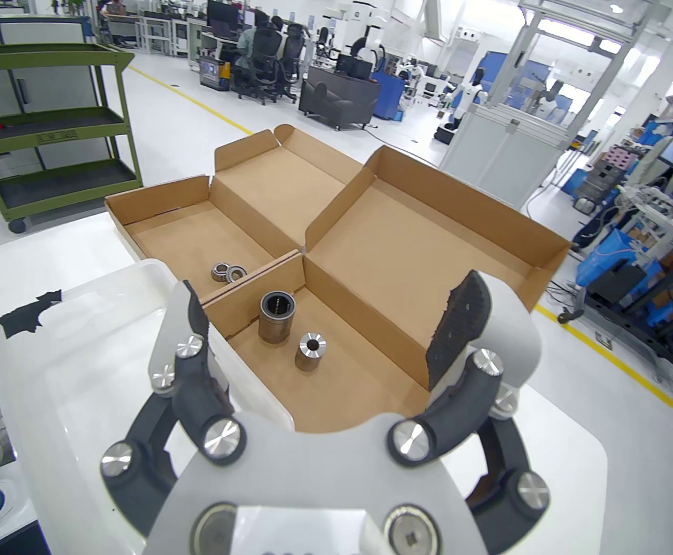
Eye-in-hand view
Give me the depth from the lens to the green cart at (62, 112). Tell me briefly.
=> Estimated at 111.3 cm.
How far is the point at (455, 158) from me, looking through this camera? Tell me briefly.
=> It's about 249.4 cm away.
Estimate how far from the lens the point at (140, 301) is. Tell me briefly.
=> The camera is 36.3 cm from the point at (140, 301).
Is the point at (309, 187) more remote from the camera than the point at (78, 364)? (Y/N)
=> Y.
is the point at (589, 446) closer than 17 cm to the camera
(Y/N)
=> N.
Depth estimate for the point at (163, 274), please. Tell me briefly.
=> I'd say 32.9 cm.
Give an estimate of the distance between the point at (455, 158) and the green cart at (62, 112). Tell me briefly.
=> Close to 295.1 cm.
